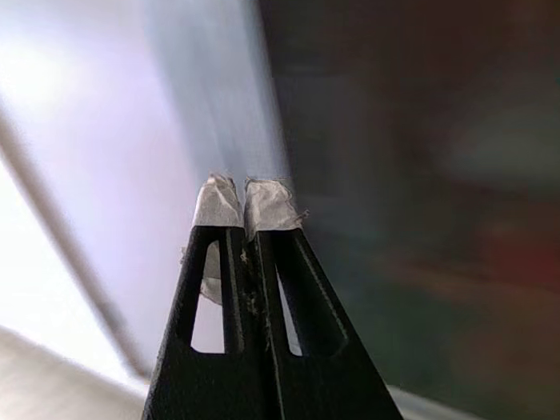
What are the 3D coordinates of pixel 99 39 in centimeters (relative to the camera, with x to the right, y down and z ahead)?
(-22.9, -21.7, 62.2)

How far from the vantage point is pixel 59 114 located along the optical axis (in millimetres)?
766

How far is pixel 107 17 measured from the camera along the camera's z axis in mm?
592

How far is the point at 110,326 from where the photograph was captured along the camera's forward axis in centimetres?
129.5

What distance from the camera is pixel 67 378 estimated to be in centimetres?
167.9

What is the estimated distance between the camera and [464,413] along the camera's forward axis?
481mm

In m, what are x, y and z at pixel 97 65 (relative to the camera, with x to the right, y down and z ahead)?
(-0.244, -0.194, 0.655)

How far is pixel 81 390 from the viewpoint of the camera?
1635mm

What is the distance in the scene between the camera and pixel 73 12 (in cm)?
61.2

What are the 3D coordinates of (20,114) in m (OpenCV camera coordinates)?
(-0.440, -0.164, 0.813)

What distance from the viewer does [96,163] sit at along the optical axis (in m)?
0.807

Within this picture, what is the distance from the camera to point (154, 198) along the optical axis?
2.608 feet
